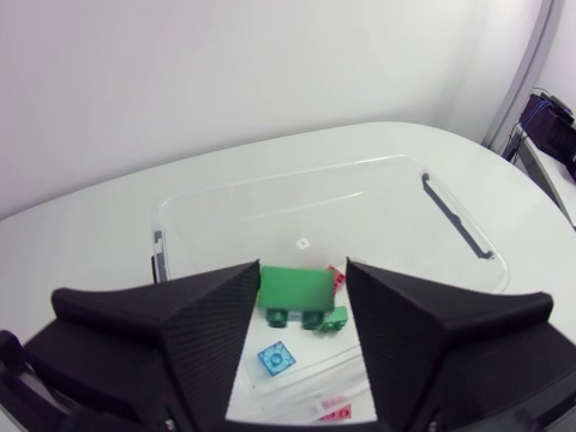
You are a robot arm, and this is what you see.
1. Please compute the straight-line distance between the point at (253, 387) and the green brick seen at (295, 292).
23.7 cm
2. I need to know which of the green brick seen at (295, 292) and the point at (96, 60) is farther from the camera.
the point at (96, 60)
3. How far from the camera would you say the point at (264, 66) is?
45.2 cm
